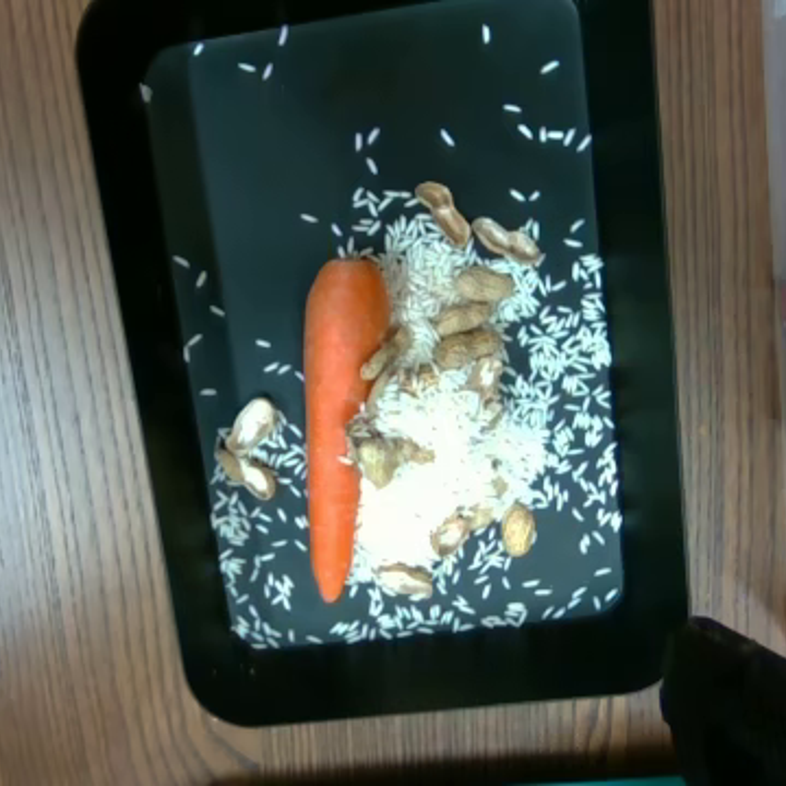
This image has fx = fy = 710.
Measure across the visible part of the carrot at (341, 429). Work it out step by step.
Real size ≈ 13.5 cm
Edge pixels: (332, 601), (350, 261)
Size in the image = √((350 - 332)² + (601 - 261)²) = 340 px
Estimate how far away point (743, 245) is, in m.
0.27
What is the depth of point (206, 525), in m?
0.30
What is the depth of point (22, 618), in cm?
31.1
